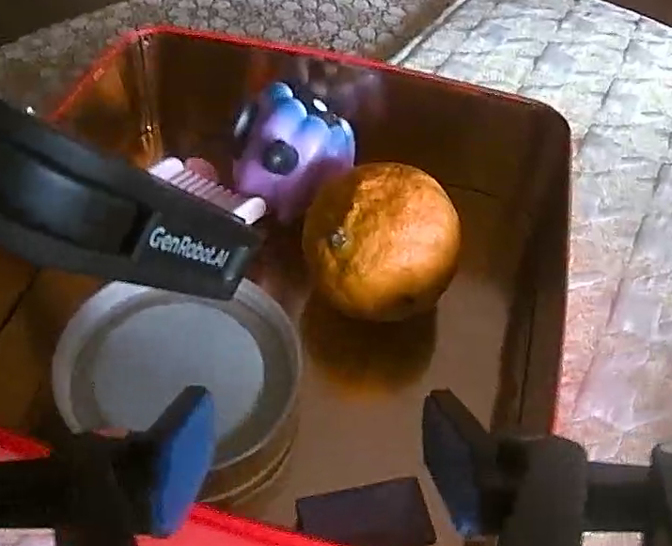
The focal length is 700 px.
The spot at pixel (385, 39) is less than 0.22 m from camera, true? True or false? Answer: false
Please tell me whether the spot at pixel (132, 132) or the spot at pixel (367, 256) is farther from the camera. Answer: I'd go with the spot at pixel (132, 132).
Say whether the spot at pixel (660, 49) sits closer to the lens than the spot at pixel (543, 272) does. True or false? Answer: false
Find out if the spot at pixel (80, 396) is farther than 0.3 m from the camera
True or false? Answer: false
